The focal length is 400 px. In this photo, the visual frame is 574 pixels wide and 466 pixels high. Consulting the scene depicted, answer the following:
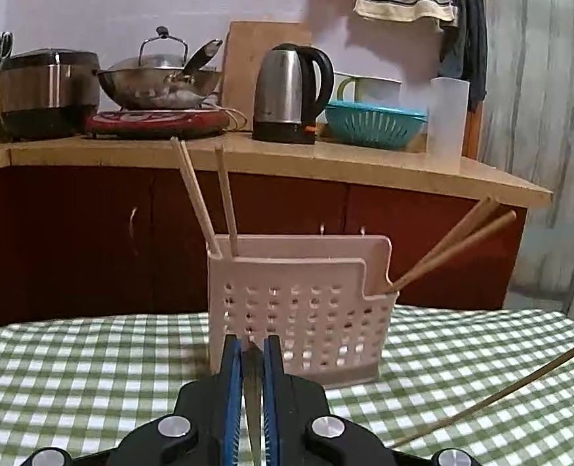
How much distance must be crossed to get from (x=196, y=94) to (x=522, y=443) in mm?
950

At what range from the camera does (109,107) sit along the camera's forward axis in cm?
103.3

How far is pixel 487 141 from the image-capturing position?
1442 mm

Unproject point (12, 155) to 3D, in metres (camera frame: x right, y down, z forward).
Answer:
(-0.594, -0.178, 0.724)

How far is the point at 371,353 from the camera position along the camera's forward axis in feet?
1.314

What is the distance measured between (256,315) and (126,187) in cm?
50.6

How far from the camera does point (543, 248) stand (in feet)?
5.062

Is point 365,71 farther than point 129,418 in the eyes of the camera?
Yes

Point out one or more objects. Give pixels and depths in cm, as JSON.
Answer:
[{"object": "teal colander", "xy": [374, 122], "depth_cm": 94.4}, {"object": "kettle", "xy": [292, 92], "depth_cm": 86.2}, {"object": "red cabinet counter", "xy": [318, 166], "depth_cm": 68.6}, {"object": "pale perforated utensil basket", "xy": [297, 310], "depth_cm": 35.5}]

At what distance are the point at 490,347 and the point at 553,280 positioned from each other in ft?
4.778

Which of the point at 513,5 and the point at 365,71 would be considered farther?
the point at 513,5

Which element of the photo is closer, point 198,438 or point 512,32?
point 198,438

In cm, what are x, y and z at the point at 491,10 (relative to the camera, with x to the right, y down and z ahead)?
(83.3, -89.2, 129.2)

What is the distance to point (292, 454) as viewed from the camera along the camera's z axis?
0.228ft

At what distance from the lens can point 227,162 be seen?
0.697 m

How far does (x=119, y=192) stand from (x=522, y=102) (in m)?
1.518

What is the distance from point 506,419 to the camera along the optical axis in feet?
1.141

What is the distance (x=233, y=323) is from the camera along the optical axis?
1.151ft
